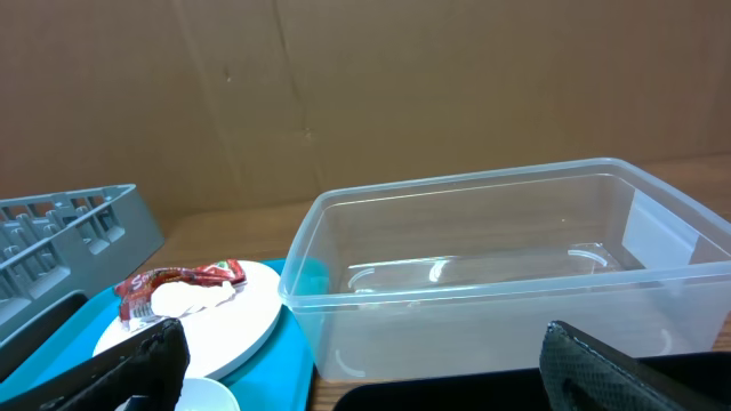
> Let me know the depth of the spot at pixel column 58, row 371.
About 36.7 centimetres
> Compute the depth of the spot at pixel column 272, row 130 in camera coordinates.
About 60.5 centimetres
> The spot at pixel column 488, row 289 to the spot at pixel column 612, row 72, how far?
About 46.4 centimetres
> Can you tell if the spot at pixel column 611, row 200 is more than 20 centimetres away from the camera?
Yes
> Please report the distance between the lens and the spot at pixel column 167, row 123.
About 61.6 centimetres
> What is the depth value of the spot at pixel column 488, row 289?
About 23.6 centimetres
